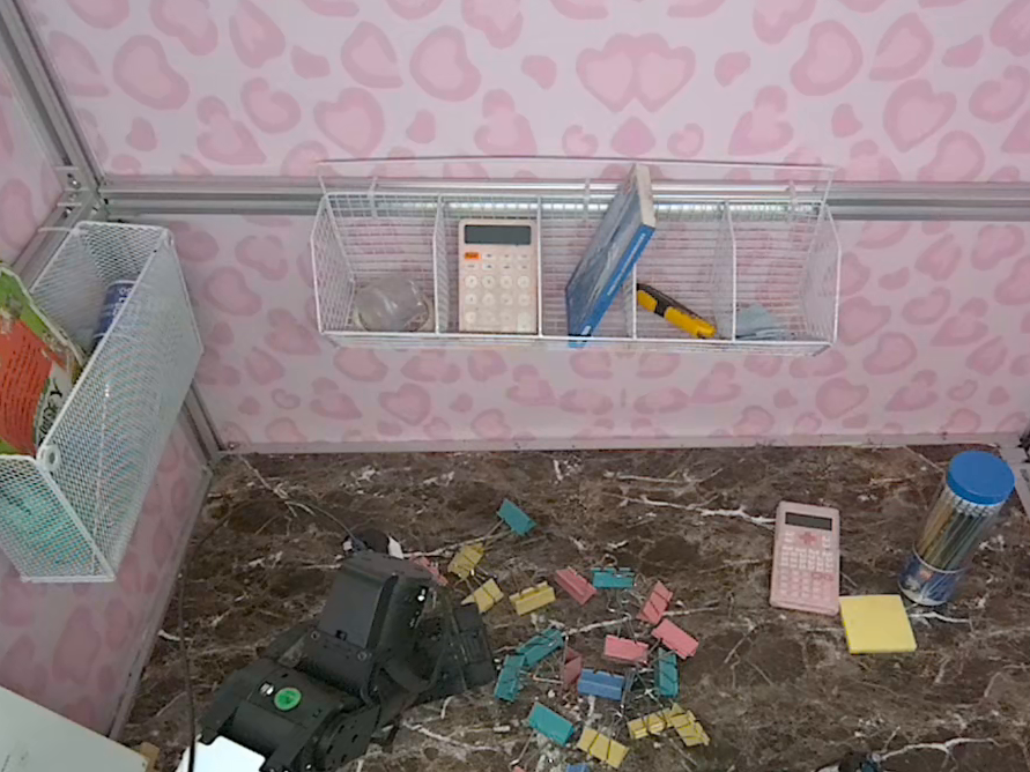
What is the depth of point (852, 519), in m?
1.145
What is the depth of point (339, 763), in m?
0.532
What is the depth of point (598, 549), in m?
1.121
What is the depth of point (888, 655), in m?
1.009
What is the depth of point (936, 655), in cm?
101.0
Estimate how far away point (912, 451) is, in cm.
123.1
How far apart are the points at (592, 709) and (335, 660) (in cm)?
45.8
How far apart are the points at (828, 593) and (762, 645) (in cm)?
10.8
